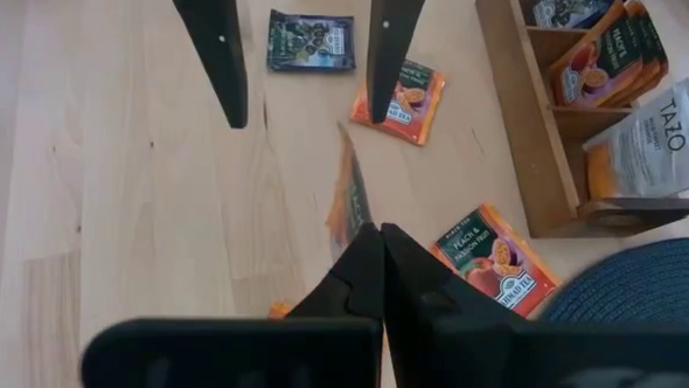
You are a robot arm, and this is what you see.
Operator: Need depth of pixel [46, 192] from the camera. A rough figure will do. Don't use digits.
Robot: two hundred sixty-one millimetres
Operator: How far is pixel [26, 198] from where the picture was taken? A rough figure will do. Don't use digits.
Robot: two hundred fifty-eight millimetres
Operator: If you stretched a string from pixel [534, 63] straight to pixel [46, 192], how long would it be? A rough figure will do. Don't use digits.
Robot: three hundred sixty-three millimetres
Operator: Need the farther of pixel [478, 91] and pixel [158, 160] from the camera.
Robot: pixel [478, 91]
